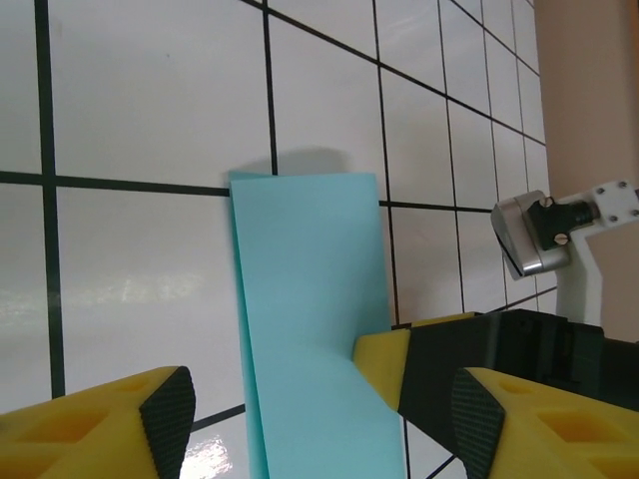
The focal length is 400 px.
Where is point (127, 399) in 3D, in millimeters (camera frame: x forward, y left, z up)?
(74, 36, -30)

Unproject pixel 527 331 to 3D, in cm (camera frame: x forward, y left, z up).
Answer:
(16.0, -8.6, -3.7)

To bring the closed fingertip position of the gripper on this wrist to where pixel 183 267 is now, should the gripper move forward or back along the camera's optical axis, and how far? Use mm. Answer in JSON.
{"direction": "forward", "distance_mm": 73}

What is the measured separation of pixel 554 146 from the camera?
1.958ft

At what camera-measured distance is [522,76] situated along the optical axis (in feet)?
1.658

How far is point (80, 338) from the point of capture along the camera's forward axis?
13.8 cm

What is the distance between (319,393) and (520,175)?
0.400 meters

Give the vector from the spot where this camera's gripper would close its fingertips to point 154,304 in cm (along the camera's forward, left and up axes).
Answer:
(6.3, 6.7, 0.9)

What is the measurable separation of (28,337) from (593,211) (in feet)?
0.765

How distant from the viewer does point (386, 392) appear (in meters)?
0.173

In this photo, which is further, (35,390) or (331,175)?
(331,175)

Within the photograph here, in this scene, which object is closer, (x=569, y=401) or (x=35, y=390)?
(x=569, y=401)

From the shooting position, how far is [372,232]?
23.2cm

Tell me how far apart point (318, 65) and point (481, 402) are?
8.26 inches

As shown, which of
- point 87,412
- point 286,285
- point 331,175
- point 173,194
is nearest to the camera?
point 87,412

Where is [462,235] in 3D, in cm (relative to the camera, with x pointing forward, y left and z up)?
(35.2, -13.0, 0.6)

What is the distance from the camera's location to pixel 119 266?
14.9 cm

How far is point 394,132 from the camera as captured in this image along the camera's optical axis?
0.286 m

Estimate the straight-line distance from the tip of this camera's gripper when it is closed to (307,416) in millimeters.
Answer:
115

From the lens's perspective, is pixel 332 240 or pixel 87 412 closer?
pixel 87 412

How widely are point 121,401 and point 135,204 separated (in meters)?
0.099

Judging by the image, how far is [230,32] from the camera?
7.53 inches

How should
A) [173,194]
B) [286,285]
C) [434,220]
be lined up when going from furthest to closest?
[434,220] > [286,285] > [173,194]

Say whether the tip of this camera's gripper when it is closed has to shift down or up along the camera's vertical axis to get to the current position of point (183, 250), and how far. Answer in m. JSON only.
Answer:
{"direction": "up", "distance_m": 0.030}

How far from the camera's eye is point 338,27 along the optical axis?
25.0cm

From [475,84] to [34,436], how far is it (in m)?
0.436

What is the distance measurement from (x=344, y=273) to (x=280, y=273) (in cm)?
4.0
